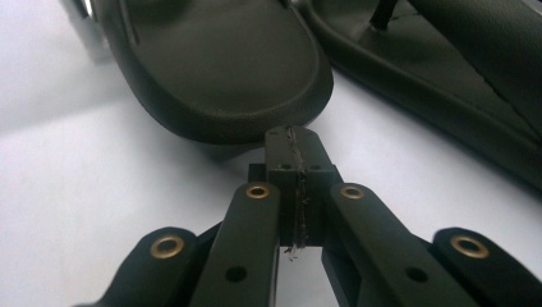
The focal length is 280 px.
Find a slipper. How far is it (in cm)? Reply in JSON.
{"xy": [220, 59], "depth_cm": 12.7}
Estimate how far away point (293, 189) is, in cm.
7.9
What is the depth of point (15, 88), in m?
0.159
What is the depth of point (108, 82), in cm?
16.5
